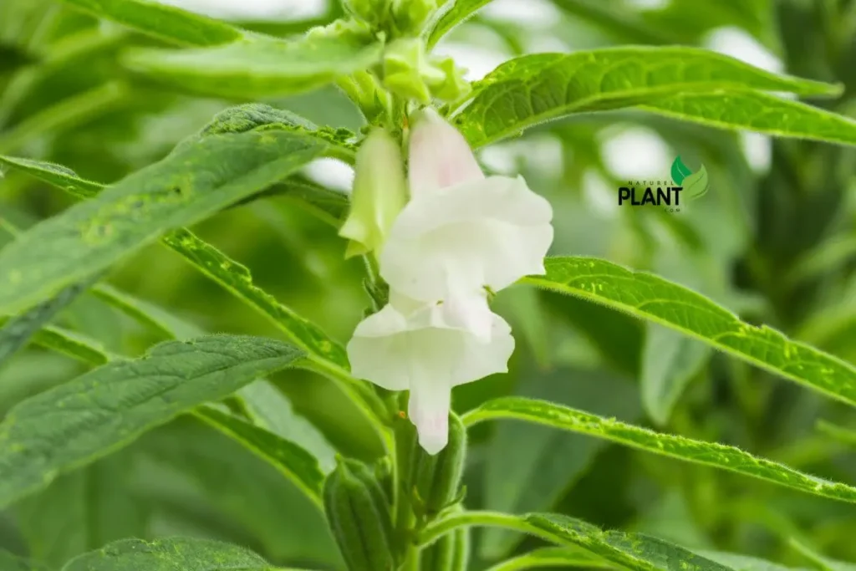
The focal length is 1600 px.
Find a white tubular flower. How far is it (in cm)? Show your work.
Location: (461, 221)
Endpoints: (415, 122), (494, 290)
Size in the image = √((494 − 415)² + (290 − 122)²) = 186 px
Physical size ≈ 3.1 cm
Distance from the camera = focal length × physical size / size in the image = 1600 × 3.1 / 186 = 26.7 cm
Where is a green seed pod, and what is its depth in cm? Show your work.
Location: (440, 471)
Endpoints: (425, 515), (460, 419)
Size in the image = √((460 − 425)² + (515 − 419)²) = 102 px
Physical size ≈ 2.0 cm
Distance from the camera = focal length × physical size / size in the image = 1600 × 2.0 / 102 = 31.4 cm
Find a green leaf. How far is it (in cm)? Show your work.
Location: (612, 87)
Endpoints: (455, 118), (838, 87)
Size in the image = √((838 − 455)² + (118 − 87)²) = 384 px
Physical size ≈ 6.6 cm
Distance from the camera = focal length × physical size / size in the image = 1600 × 6.6 / 384 = 27.5 cm
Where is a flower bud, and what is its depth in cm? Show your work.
Location: (375, 193)
Endpoints: (361, 253), (387, 134)
Size in the image = √((387 − 361)² + (253 − 134)²) = 122 px
Physical size ≈ 2.1 cm
Distance from the camera = focal length × physical size / size in the image = 1600 × 2.1 / 122 = 27.5 cm
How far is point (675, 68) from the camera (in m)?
0.262
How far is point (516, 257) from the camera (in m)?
0.271
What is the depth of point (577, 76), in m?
0.276
